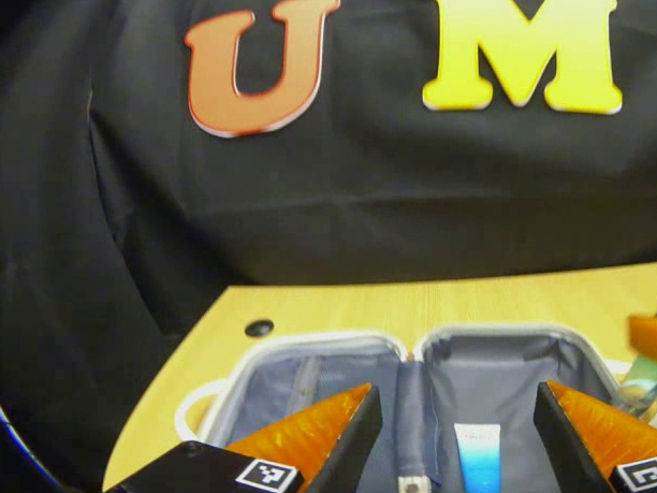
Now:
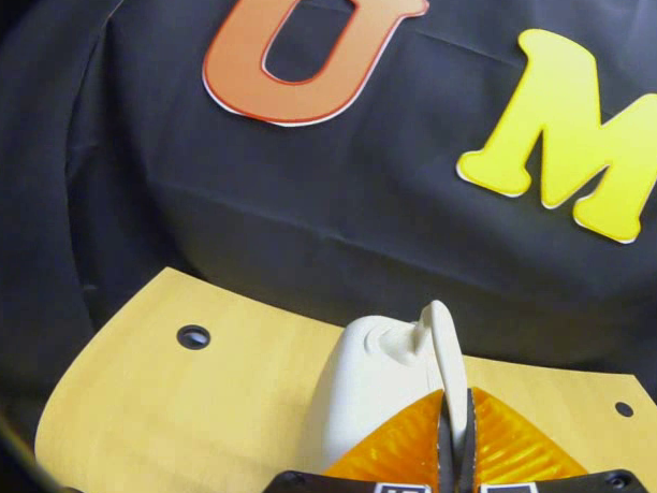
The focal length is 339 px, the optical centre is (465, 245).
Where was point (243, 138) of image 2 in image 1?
[245, 152]
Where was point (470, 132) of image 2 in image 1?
[422, 70]
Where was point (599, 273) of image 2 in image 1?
[602, 147]
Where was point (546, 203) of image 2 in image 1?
[516, 101]
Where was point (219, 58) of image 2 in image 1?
[200, 101]
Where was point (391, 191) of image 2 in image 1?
[379, 142]
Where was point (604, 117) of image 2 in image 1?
[528, 15]
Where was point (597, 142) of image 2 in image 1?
[533, 36]
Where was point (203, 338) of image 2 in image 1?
[267, 328]
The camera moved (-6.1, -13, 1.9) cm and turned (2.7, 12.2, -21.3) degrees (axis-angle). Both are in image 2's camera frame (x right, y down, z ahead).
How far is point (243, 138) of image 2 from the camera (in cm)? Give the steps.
Match in image 1: (245, 152)
Lens distortion: too large to triangulate
Estimated depth ≈ 37.2 cm
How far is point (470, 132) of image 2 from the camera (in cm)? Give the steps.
Match in image 1: (422, 70)
Lens distortion: too large to triangulate
Estimated depth ≈ 43.5 cm
